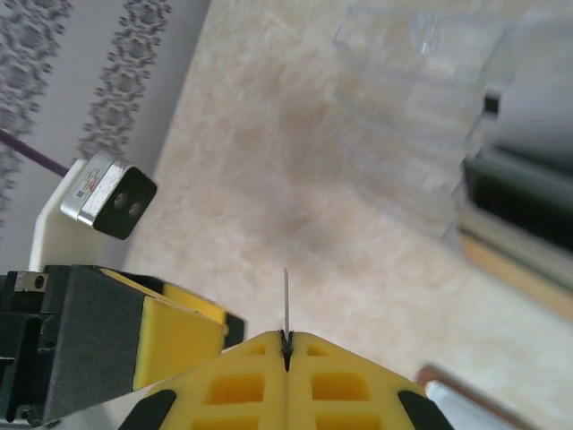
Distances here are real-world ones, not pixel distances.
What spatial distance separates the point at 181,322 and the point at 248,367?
3.22 inches

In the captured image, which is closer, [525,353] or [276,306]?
[525,353]

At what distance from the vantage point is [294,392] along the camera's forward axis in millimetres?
62

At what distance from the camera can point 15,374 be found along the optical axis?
0.137 m

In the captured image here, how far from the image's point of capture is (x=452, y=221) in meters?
0.241

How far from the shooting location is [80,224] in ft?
0.624

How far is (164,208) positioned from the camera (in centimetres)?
53.5

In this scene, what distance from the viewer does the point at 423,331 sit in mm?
239

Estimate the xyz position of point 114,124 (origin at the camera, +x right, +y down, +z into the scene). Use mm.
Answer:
(-289, -157, 587)

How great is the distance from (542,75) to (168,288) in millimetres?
278

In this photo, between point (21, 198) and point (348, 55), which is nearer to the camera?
point (348, 55)

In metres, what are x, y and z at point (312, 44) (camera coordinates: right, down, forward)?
(0.028, -0.190, 0.382)

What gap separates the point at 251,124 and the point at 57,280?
318mm

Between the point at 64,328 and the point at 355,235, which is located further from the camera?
the point at 355,235

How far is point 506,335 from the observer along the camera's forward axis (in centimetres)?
20.6

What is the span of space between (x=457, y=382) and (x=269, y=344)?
0.622 feet

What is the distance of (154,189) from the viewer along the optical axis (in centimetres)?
22.6
